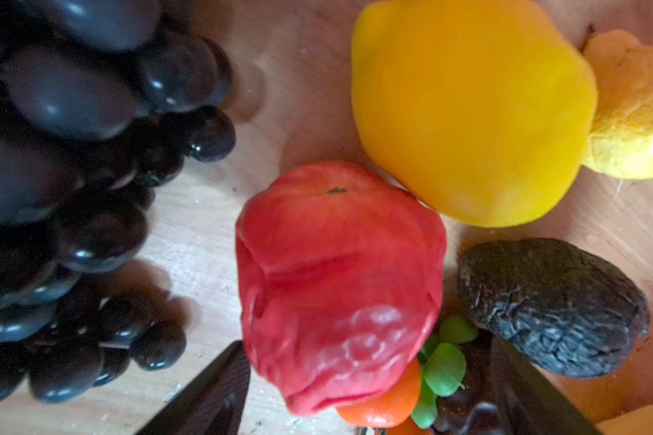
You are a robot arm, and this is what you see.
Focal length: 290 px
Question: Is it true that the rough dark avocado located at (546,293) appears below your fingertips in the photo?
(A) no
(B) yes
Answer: (A) no

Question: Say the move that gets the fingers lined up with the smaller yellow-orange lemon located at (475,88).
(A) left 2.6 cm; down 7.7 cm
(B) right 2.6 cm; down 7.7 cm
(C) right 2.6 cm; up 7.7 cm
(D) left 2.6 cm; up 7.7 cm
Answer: (C) right 2.6 cm; up 7.7 cm

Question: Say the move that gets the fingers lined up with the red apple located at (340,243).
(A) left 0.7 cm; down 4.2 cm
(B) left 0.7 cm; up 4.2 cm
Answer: (B) left 0.7 cm; up 4.2 cm

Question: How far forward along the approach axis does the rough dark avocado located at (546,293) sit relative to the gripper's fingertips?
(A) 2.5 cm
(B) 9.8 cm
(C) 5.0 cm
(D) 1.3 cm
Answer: (A) 2.5 cm

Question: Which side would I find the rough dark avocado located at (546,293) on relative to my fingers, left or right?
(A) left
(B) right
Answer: (B) right

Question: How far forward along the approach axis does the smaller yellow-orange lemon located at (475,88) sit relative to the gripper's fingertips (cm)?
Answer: 1.1 cm

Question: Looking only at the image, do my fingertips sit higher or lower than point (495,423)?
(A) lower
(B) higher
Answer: (B) higher

